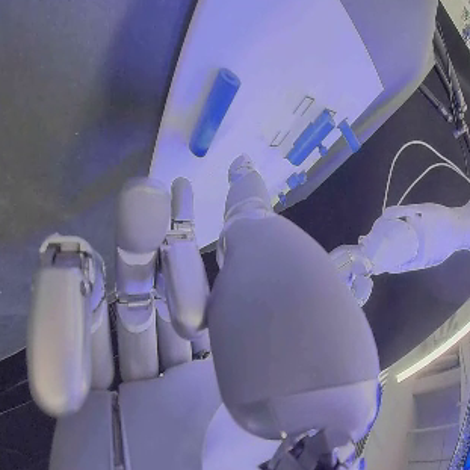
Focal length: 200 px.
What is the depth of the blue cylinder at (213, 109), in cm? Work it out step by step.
Physical size ≈ 4.8 cm
Edges: (192, 152), (232, 72)
Size in pixels = √((232 - 192)² + (152 - 72)²) = 89 px
Depth = focal length × physical size / size in pixels = 200 × 4.8 / 89 = 10.8 cm
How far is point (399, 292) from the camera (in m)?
0.800
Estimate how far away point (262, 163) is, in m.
0.237
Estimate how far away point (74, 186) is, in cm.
10.9
